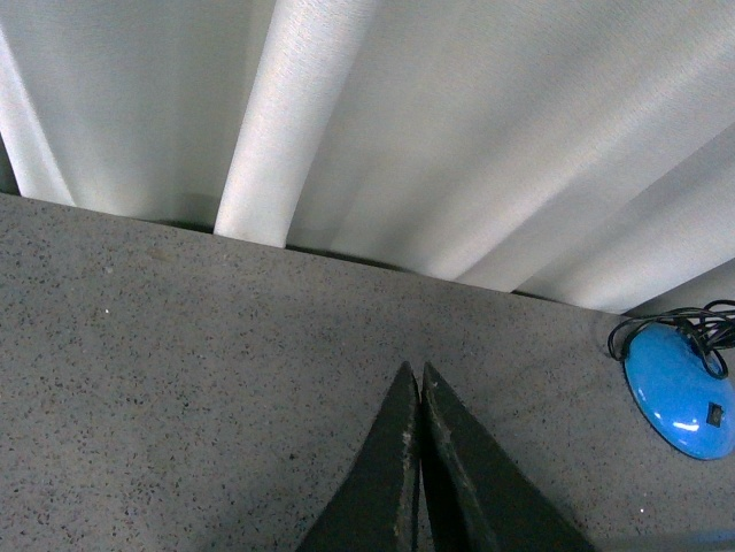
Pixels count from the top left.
So how far away from us is the pale pleated curtain at pixel (x=461, y=139) in this picture? Use a full sentence.
The depth at the pale pleated curtain at pixel (x=461, y=139) is 12.8 in.
If I'm looking through this camera, how far away is the surface at (x=489, y=507)? Use a full sentence.
The camera sees the surface at (x=489, y=507) at a depth of 2.4 in.
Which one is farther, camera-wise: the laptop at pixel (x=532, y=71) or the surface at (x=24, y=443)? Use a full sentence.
I don't see a laptop.
